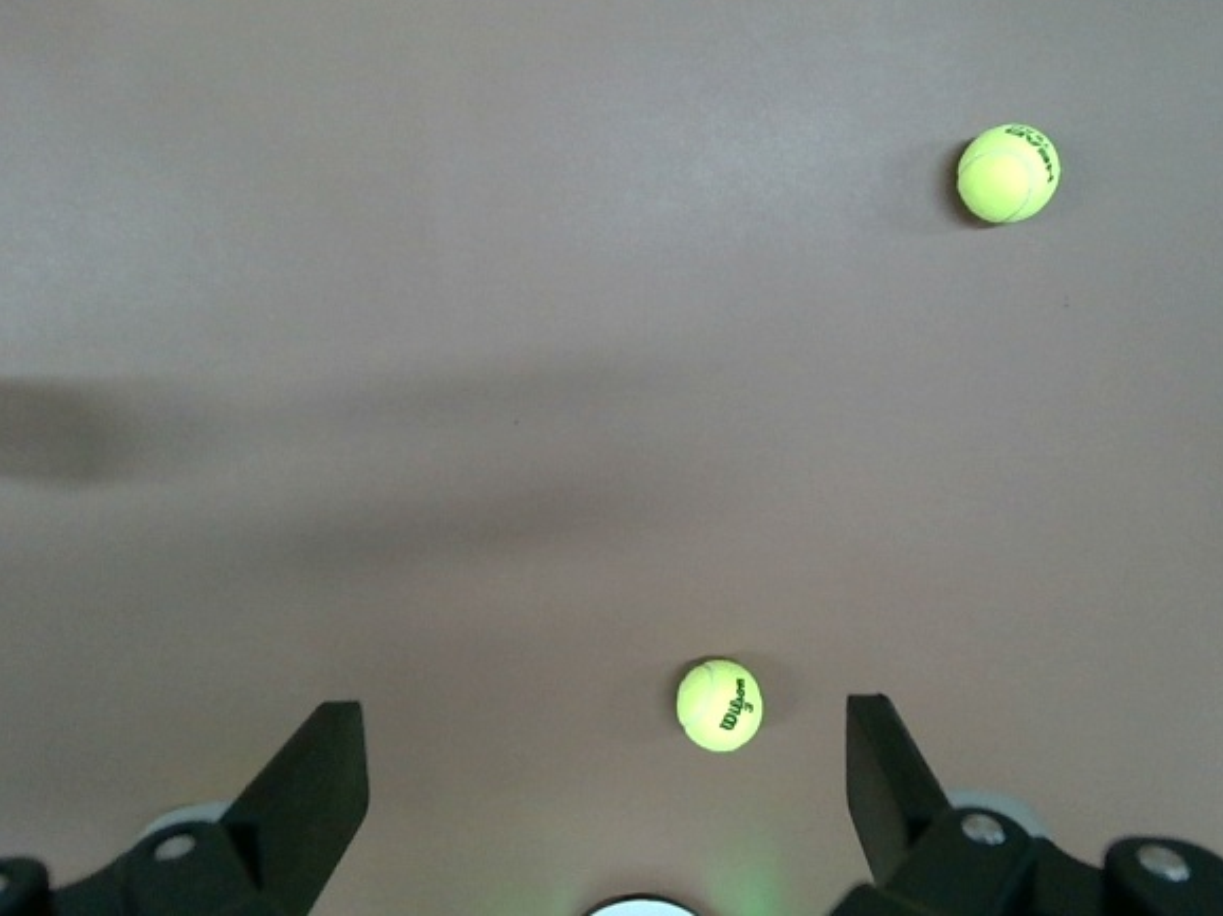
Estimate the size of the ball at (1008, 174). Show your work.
Actual span: about 6.5 cm
Edge pixels: (987, 131), (1029, 216)
Span in pixels = sqrt((1029 - 987)^2 + (216 - 131)^2) = 95 px
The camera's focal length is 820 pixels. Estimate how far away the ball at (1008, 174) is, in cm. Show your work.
Depth = focal length * actual span / span in pixels = 820 * 6.5 / 95 = 56.1 cm
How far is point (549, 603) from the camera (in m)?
0.667
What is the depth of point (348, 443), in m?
0.637
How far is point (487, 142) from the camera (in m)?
0.592
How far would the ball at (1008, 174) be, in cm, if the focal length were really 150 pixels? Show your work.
Depth = focal length * actual span / span in pixels = 150 * 6.5 / 95 = 10.3 cm
